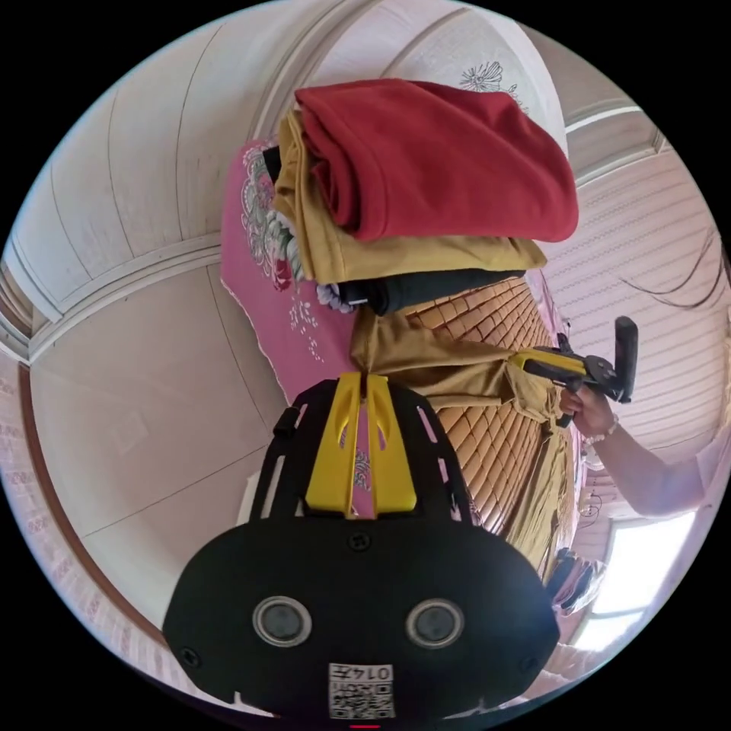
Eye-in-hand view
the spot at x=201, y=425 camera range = 551 mm
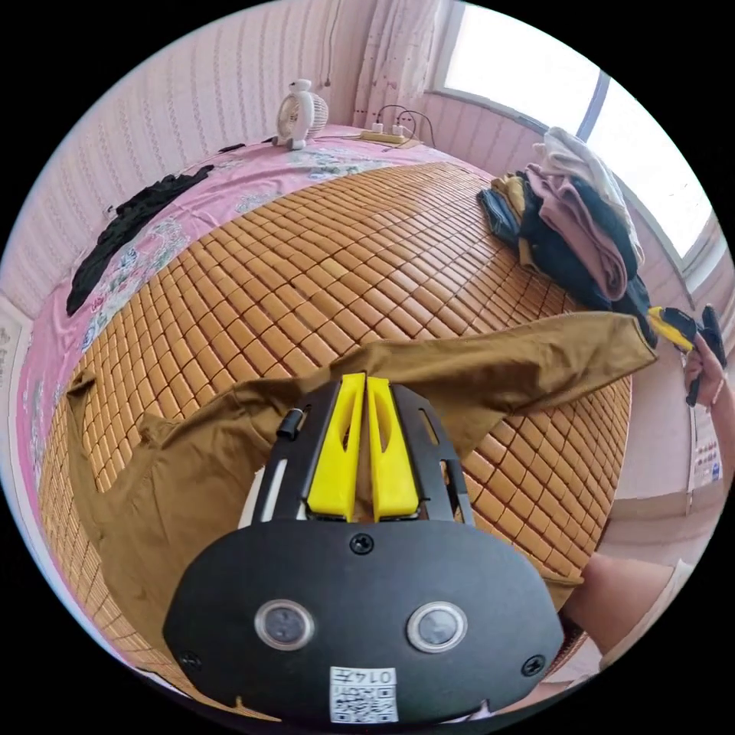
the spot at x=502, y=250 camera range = 374 mm
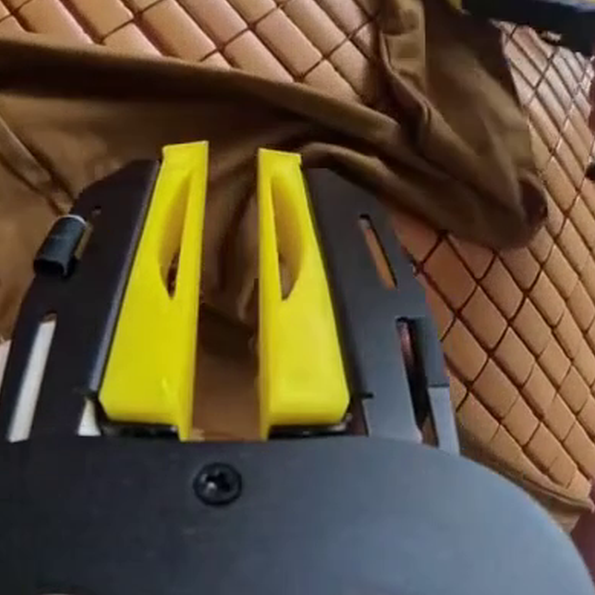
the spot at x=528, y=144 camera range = 293 mm
